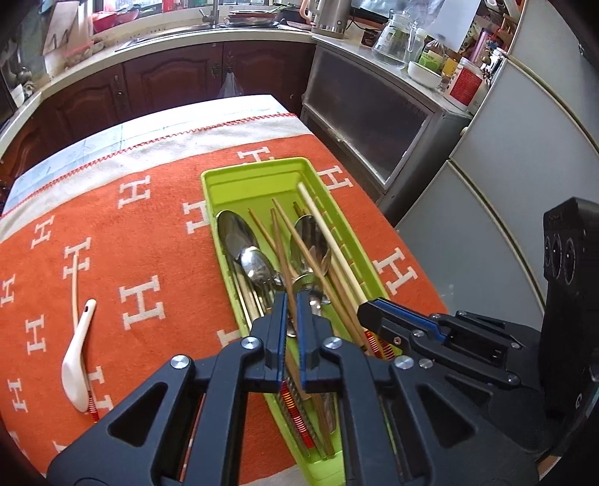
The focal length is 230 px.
**Report the depth value at point 105,286.**
17.1 centimetres.

**From this vantage point, how far off is point 241,291?**
19.1 centimetres.

**Would you say the grey cabinet near 374,123 lies more than 86 centimetres from where the camera is?**
No.

**I'd like the distance from the camera to the brown chopstick near 280,246.**
21.5 centimetres.

**depth of the green tray near 258,172**
24.1 centimetres.

**Does the gap between the lens and point 304,221 exceed 10 centimetres?**
Yes.

